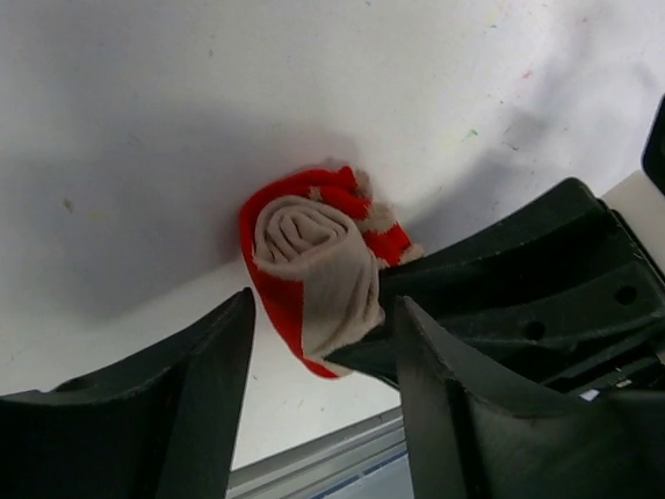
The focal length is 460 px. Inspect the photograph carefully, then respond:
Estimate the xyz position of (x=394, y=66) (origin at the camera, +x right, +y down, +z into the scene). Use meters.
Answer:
(0.022, -0.066, 0.163)

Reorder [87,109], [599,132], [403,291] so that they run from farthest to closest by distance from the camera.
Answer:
1. [599,132]
2. [403,291]
3. [87,109]

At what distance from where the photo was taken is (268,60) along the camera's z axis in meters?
0.133

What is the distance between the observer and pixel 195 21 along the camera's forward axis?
0.116 m

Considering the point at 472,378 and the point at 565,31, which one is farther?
the point at 565,31

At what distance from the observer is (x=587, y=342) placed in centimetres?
16.5

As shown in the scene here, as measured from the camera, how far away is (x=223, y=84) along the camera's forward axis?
12.9cm

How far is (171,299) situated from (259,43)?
0.299ft

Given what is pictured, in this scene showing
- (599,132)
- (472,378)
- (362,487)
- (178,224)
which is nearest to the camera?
(472,378)

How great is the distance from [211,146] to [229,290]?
0.061 m

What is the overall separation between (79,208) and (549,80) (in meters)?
0.221

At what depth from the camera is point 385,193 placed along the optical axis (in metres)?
0.200

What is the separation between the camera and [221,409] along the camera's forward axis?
0.108 metres

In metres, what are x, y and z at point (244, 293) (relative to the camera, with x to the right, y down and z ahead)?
(-0.028, 0.014, 0.143)

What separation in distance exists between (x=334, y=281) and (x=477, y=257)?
0.232 ft

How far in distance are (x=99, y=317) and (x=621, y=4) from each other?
28.2cm

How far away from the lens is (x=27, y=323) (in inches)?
5.30

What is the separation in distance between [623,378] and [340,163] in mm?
158

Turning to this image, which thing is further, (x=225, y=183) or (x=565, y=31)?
(x=565, y=31)

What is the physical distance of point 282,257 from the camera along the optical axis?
154 mm

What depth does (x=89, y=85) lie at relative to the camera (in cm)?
11.0

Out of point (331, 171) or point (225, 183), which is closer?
point (225, 183)

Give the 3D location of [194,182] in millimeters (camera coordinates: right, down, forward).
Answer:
(-43, -21, 141)
